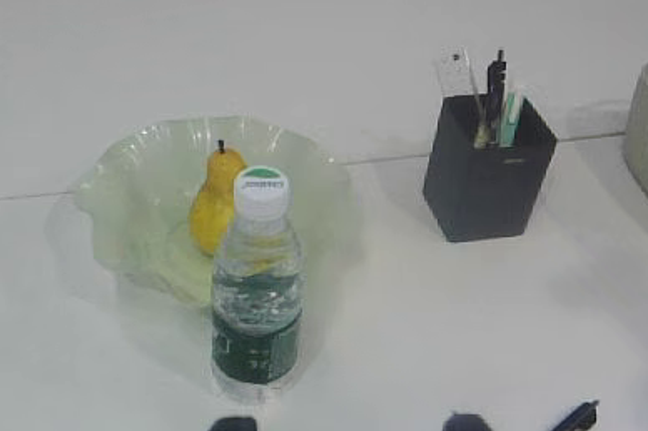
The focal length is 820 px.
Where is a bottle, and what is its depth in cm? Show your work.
Pixel: (258, 284)
Edge pixels: (212, 284), (301, 284)
Size in pixels = 301 - 212 = 89 px
True size ≈ 5.5 cm
Depth = focal length × true size / size in pixels = 820 × 5.5 / 89 = 50.7 cm
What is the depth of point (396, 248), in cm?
70.1
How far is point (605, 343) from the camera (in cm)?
64.6
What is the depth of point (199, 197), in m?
0.646
